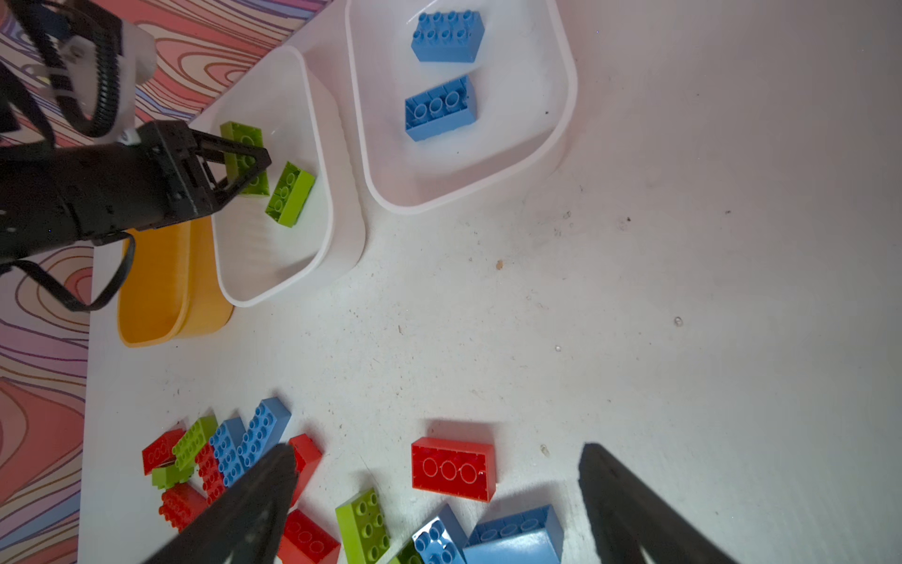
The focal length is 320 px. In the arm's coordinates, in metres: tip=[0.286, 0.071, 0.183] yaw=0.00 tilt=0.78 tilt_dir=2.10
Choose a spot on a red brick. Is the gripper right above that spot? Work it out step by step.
Red brick: pixel (454, 481)
Going straight down, the gripper lands at: (530, 388)
Offset right in the picture ≈ -0.057 m
Offset up in the picture ≈ -0.064 m
Picture right, in the arm's axes = (cos(yaw), sin(yaw)) = (cos(0.00), sin(0.00)) = (1.000, 0.000)
Picture up, in the arm's axes = (-sin(yaw), cos(yaw)) = (0.000, 1.000)
Move = offset right × picture right + offset up × picture up = -0.057 × (1.000, 0.000) + (-0.064) × (0.000, 1.000) = (-0.057, -0.064) m
Target = tip + move = (0.286, 0.071) + (-0.057, -0.064) = (0.229, 0.007) m
Distance to move = √((-0.057)² + (-0.064)²) = 0.086 m
Lined up (within 0.02 m)? 0.086 ≥ 0.02, so no
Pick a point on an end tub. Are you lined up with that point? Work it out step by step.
End tub: pixel (568, 88)
Going straight down, the gripper lands at: (530, 388)
Offset right in the picture ≈ 0.047 m
Offset up in the picture ≈ 0.176 m
Picture right, in the arm's axes = (cos(yaw), sin(yaw)) = (cos(0.00), sin(0.00)) = (1.000, 0.000)
Picture up, in the arm's axes = (-sin(yaw), cos(yaw)) = (0.000, 1.000)
Move = offset right × picture right + offset up × picture up = 0.047 × (1.000, 0.000) + 0.176 × (0.000, 1.000) = (0.047, 0.176) m
Target = tip + move = (0.286, 0.071) + (0.047, 0.176) = (0.333, 0.247) m
Distance to move = √(0.047² + 0.176²) = 0.182 m
Lined up (within 0.02 m)? 0.182 ≥ 0.02, so no
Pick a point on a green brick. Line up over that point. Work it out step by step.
Green brick: pixel (241, 137)
Going straight down, the gripper lands at: (530, 388)
Offset right in the picture ≈ -0.250 m
Offset up in the picture ≈ 0.224 m
Picture right, in the arm's axes = (cos(yaw), sin(yaw)) = (cos(0.00), sin(0.00)) = (1.000, 0.000)
Picture up, in the arm's axes = (-sin(yaw), cos(yaw)) = (0.000, 1.000)
Move = offset right × picture right + offset up × picture up = -0.250 × (1.000, 0.000) + 0.224 × (0.000, 1.000) = (-0.250, 0.224) m
Target = tip + move = (0.286, 0.071) + (-0.250, 0.224) = (0.036, 0.295) m
Distance to move = √((-0.250)² + 0.224²) = 0.336 m
Lined up already (within 0.02 m)? 0.336 ≥ 0.02, so no
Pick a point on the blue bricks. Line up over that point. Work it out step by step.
Blue bricks: pixel (441, 107)
Going straight down, the gripper lands at: (530, 388)
Offset right in the picture ≈ -0.057 m
Offset up in the picture ≈ 0.226 m
Picture right, in the arm's axes = (cos(yaw), sin(yaw)) = (cos(0.00), sin(0.00)) = (1.000, 0.000)
Picture up, in the arm's axes = (-sin(yaw), cos(yaw)) = (0.000, 1.000)
Move = offset right × picture right + offset up × picture up = -0.057 × (1.000, 0.000) + 0.226 × (0.000, 1.000) = (-0.057, 0.226) m
Target = tip + move = (0.286, 0.071) + (-0.057, 0.226) = (0.229, 0.297) m
Distance to move = √((-0.057)² + 0.226²) = 0.233 m
Lined up already (within 0.02 m)? 0.233 ≥ 0.02, so no
